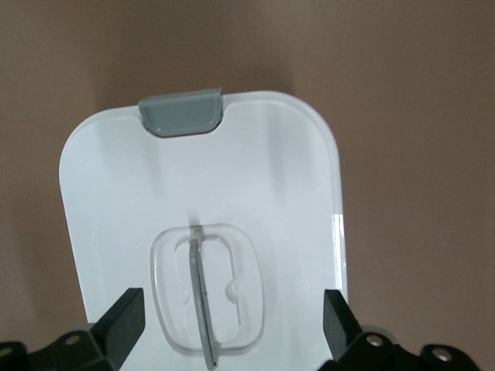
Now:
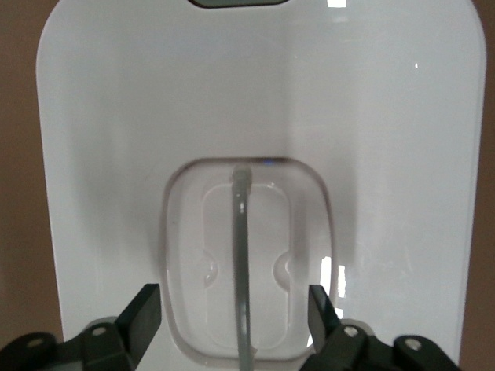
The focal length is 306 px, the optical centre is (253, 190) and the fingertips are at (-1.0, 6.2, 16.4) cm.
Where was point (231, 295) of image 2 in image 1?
[195, 310]
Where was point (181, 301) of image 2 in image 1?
[169, 316]
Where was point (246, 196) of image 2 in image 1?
[201, 247]
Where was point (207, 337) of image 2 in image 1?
[188, 338]
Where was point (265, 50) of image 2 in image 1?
[202, 160]
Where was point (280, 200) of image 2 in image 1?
[224, 248]
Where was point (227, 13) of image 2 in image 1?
[176, 140]
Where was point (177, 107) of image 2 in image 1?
[152, 198]
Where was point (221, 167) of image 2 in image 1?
[185, 231]
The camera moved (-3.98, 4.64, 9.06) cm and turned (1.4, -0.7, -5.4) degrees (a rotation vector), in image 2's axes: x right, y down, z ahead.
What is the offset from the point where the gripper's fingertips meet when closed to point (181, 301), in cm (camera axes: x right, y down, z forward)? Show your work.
Match in image 1: (169, 316)
Lens distortion: small
Without the rotation = (169, 316) rotated by (-1.4, 0.7, 5.4) degrees = (160, 316)
Shift in x = 160 - 181 = -21 px
Pixels from centre = 160 - 253 = -93 px
Depth = (focal length * move right - pixels from centre * move ahead) / shift = (306 * (-3.98) - (-93) * 9.06) / (-21) = (-1217.88 - (-842.58)) / (-21) = -375.3 / (-21) = 17.9 cm
Right of the camera = (x - centre x) * depth / focal length = (181 - 253) * 17.9 / 306 = -4.2 cm
Down from the camera = (y - centre y) * depth / focal length = (301 - 190) * 17.9 / 306 = 6.5 cm
From the fingertips = (right, down, depth) - fingertips = (-4.2, 6.5, 17.9) - (-1.0, 6.2, 16.4) = (-3.2, 0.3, 1.5) cm
Would closing now pinch that exact spot? no
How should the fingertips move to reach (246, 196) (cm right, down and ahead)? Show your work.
Match in image 1: (201, 247)
Lens distortion: small
Without the rotation = (201, 247) rotated by (-1.4, 0.7, 5.4) degrees = (199, 250)
Shift in y = 250 - 196 = 54 px
Pixels from centre = 250 - 190 = 60 px
Depth = (focal length * move down - pixels from centre * move ahead) / shift = (306 * 4.64 - 60 * 9.06) / 54 = (1419.84 - 543.6) / 54 = 876.24 / 54 = 16.2 cm
Right of the camera = (x - centre x) * depth / focal length = (246 - 253) * 16.2 / 306 = -0.4 cm
Down from the camera = (y - centre y) * depth / focal length = (196 - 190) * 16.2 / 306 = 0.3 cm
From the fingertips = (right, down, depth) - fingertips = (-0.4, 0.3, 16.2) - (-1.0, 6.2, 16.4) = (0.6, -5.9, -0.2) cm
Would closing now pinch that exact spot? no
